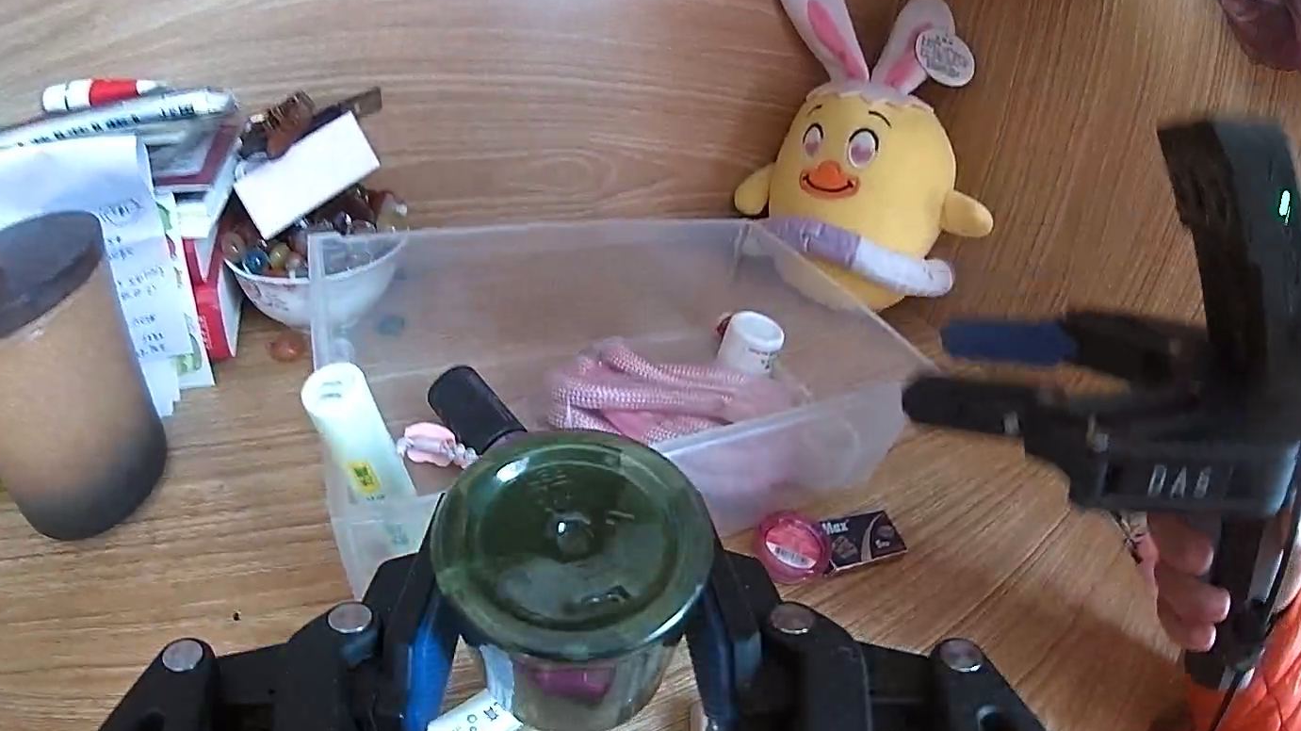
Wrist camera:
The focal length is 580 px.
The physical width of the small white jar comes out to 3 centimeters.
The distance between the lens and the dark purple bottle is 24 centimeters.
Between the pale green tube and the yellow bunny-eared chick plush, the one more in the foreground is the pale green tube.
